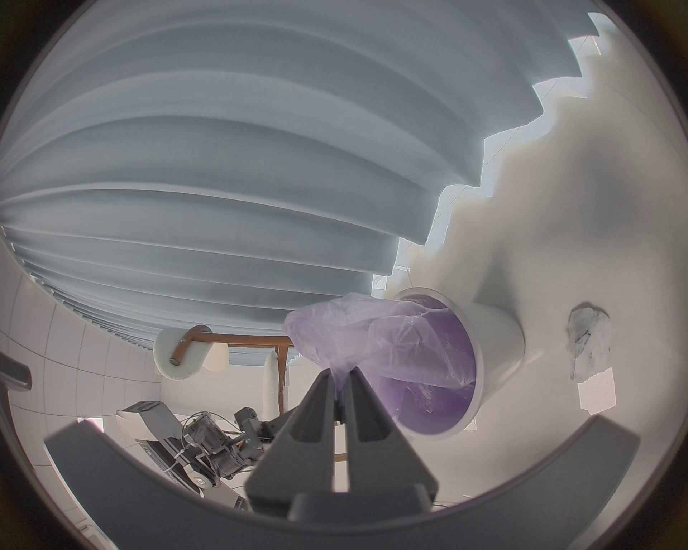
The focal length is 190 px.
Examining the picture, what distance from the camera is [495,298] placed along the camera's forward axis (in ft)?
1.114

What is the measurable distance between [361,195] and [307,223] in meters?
0.181

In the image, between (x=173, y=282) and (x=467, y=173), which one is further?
(x=173, y=282)

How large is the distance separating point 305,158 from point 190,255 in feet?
1.621

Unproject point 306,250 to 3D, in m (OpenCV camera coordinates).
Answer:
(-0.105, -0.068, 0.526)

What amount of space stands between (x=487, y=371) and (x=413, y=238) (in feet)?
1.306

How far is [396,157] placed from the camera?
0.370 metres

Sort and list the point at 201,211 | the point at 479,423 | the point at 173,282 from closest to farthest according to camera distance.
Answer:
the point at 479,423 → the point at 201,211 → the point at 173,282

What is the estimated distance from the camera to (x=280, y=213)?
473 mm

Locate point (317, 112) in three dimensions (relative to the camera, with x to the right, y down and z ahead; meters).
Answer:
(-0.045, -0.279, 0.258)

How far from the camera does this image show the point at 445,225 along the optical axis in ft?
1.537

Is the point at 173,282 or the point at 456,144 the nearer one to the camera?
the point at 456,144

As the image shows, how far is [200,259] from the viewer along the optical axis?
52.6 centimetres

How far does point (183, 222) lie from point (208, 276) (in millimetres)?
219

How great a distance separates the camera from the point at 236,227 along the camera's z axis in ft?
1.457

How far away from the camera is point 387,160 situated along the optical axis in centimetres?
37.9

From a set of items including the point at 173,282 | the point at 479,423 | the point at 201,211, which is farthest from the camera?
the point at 173,282

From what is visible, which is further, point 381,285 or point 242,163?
point 381,285

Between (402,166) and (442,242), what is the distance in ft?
0.762

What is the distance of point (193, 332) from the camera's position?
0.463 m

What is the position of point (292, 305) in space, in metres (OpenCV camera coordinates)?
(-0.225, 0.139, 0.814)

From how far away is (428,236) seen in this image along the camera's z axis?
20.77 inches

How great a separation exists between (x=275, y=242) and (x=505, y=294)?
22.58 inches
